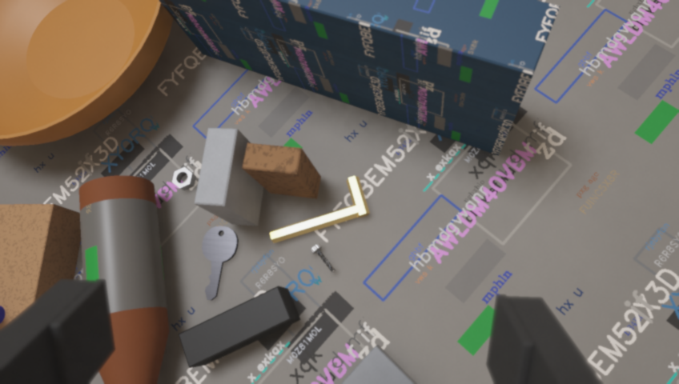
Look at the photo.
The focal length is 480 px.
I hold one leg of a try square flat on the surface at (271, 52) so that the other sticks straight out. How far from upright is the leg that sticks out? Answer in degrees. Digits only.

90

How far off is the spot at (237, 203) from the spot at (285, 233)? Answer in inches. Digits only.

1.6

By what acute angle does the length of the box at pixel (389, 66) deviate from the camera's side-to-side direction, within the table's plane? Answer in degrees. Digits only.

24

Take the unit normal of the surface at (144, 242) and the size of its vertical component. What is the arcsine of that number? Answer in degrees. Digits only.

24

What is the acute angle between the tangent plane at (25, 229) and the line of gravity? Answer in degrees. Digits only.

90

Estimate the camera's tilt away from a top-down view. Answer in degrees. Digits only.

18

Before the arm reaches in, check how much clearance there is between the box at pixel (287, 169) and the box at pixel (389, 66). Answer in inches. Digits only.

2.1

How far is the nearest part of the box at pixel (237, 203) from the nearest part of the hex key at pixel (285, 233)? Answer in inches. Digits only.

0.4

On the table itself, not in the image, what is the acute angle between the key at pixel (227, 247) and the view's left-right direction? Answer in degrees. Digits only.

83

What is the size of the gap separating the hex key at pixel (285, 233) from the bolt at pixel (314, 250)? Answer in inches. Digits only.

0.4

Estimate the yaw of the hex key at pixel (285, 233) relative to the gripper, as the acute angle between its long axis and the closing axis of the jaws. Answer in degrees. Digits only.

18

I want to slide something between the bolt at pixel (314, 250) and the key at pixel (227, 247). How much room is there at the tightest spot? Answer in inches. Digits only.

1.9

